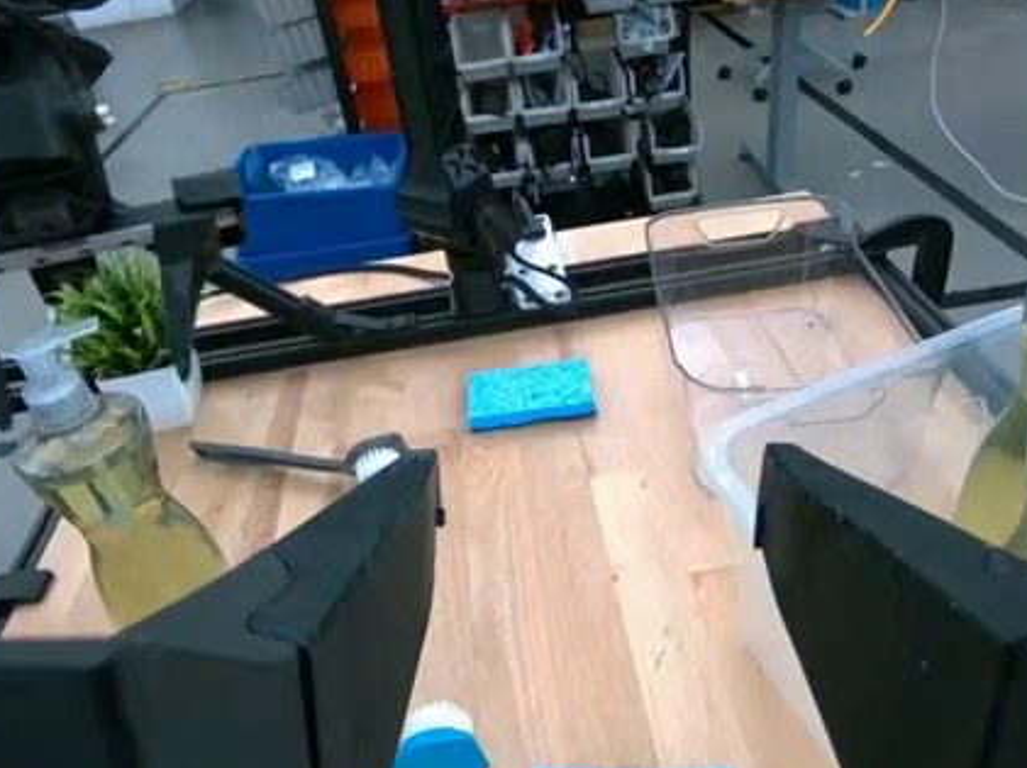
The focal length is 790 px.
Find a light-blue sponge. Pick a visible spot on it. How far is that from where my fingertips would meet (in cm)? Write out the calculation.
Where the fingertips would meet: pixel (591, 474), depth ≈ 10.9 cm
Light-blue sponge: pixel (542, 391), depth ≈ 65.3 cm
Forward = object depth - fingertip depth = 65.3 - 10.9 = 54.4 cm
Right of the fingertips ≈ 1.2 cm
Down from the fingertips ≈ 2.4 cm
Total distance = sqrt(forward^2 + right^2 + down^2) = sqrt(54.4^2 + 1.2^2 + 2.4^2) = 54.5 cm
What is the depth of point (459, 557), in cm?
54.1
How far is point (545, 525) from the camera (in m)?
0.55
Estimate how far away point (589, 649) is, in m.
0.47
